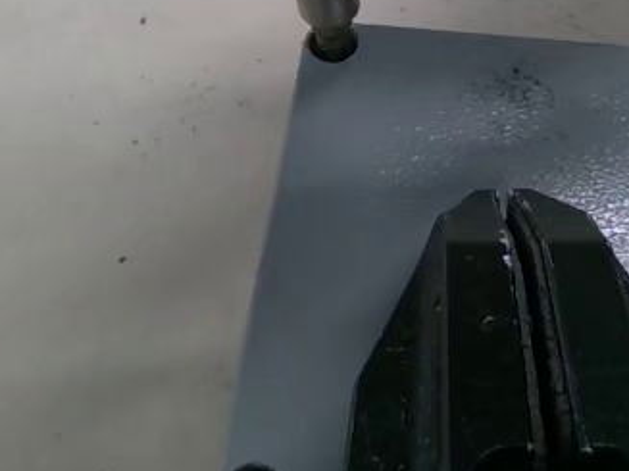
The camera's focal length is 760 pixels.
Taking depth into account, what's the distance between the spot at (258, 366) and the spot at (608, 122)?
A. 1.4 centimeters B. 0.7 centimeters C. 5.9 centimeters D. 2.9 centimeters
C.
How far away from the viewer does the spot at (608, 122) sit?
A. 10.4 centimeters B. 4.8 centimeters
A.
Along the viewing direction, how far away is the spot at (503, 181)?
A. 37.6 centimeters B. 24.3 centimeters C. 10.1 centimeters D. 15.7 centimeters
C.
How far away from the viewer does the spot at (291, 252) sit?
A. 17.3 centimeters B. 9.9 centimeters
B.
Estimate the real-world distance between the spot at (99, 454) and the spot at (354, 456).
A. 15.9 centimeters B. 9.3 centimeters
B.
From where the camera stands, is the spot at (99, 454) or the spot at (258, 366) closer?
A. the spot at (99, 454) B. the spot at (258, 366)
B.
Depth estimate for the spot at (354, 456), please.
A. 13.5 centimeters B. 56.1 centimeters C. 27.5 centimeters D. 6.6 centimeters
D.
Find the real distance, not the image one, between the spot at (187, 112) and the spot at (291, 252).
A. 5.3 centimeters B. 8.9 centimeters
B.
